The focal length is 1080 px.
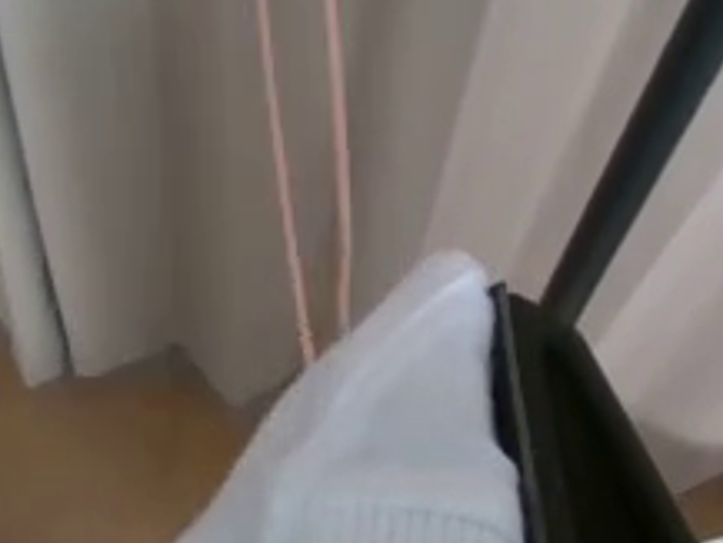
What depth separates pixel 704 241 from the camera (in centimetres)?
101.8

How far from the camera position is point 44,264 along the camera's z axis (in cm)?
120.6

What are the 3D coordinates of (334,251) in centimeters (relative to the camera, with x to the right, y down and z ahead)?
(-2.7, -1.9, 122.1)

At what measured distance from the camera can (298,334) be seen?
4.400ft

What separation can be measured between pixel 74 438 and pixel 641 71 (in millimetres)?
852

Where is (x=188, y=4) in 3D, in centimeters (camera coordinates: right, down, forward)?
(-13.8, -21.3, 91.2)

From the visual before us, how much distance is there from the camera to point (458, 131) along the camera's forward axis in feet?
3.074

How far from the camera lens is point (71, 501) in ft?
4.410

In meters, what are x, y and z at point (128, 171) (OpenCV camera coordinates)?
(-0.232, -0.098, 1.119)

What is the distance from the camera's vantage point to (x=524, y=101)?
0.949 metres

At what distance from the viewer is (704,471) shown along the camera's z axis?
1376 millimetres

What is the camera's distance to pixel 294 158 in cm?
106.4

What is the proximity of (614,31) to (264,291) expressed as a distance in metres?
0.495

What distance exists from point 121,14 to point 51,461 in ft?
2.114

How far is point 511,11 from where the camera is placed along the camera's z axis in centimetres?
84.0

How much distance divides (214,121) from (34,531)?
2.028 feet

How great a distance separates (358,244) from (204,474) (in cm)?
40.8
